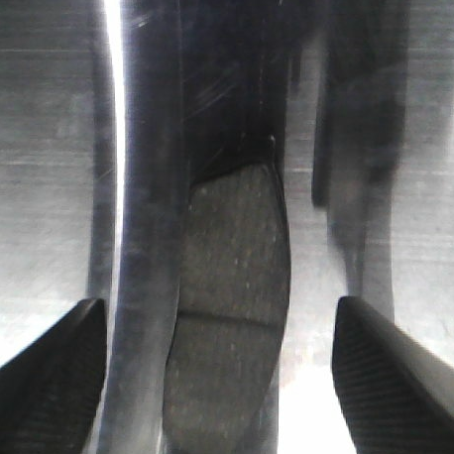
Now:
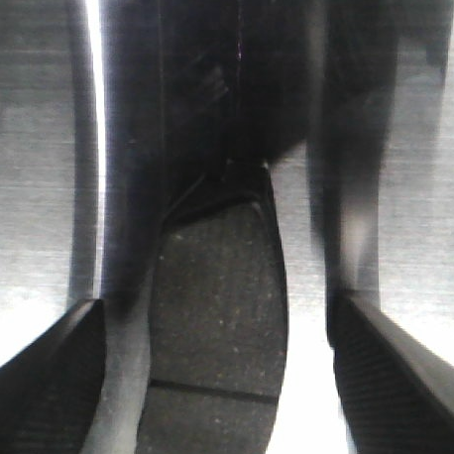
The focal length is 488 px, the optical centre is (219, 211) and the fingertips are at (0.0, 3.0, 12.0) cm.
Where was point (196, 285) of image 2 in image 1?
[217, 231]
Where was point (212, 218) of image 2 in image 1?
[230, 176]
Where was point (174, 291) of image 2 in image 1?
[200, 236]
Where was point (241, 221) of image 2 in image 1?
[252, 177]
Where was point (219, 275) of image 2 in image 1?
[235, 222]
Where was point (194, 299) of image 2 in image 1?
[215, 243]
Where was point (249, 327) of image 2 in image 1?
[258, 266]
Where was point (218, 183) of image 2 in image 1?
[234, 153]
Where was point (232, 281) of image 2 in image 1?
[245, 227]
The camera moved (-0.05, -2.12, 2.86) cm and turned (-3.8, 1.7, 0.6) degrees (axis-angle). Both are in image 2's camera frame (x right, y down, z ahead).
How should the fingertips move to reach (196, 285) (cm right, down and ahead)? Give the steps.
Same point in image 1: (217, 231)
Lens distortion: small
Without the rotation = (217, 231) rotated by (3.8, -1.7, -0.6) degrees = (203, 199)
Parallax in y = 199 - 285 = -86 px
Pixels from centre = 199 - 211 = -12 px
Depth = (focal length * move down - pixels from centre * move ahead) / parallax = (488 * (-2.12) - (-12) * 2.86) / (-86) = (-1034.56 - (-34.32)) / (-86) = -1000.24 / (-86) = 11.6 cm
Right of the camera = (x - centre x) * depth / focal length = (196 - 219) * 11.6 / 488 = -0.5 cm
Down from the camera = (y - centre y) * depth / focal length = (285 - 211) * 11.6 / 488 = 1.8 cm
From the fingertips = (right, down, depth) - fingertips = (-0.5, 1.8, 11.6) - (0.0, 3.0, 12.0) = (-0.5, -1.2, -0.4) cm
Between the fingers? maybe
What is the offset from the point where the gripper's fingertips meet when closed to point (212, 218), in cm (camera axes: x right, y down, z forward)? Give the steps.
Same point in image 1: (230, 176)
Lens distortion: small
Without the rotation = (230, 176) rotated by (3.8, -1.7, -0.6) degrees = (215, 143)
Parallax in y = 143 - 218 = -75 px
Pixels from centre = 143 - 211 = -68 px
Depth = (focal length * move down - pixels from centre * move ahead) / parallax = (488 * (-2.12) - (-68) * 2.86) / (-75) = (-1034.56 - (-194.48)) / (-75) = -840.08 / (-75) = 11.2 cm
Right of the camera = (x - centre x) * depth / focal length = (212 - 219) * 11.2 / 488 = -0.2 cm
Down from the camera = (y - centre y) * depth / focal length = (218 - 211) * 11.2 / 488 = 0.2 cm
From the fingertips = (right, down, depth) - fingertips = (-0.2, 0.2, 11.2) - (0.0, 3.0, 12.0) = (-0.2, -2.8, -0.8) cm
Between the fingers? no
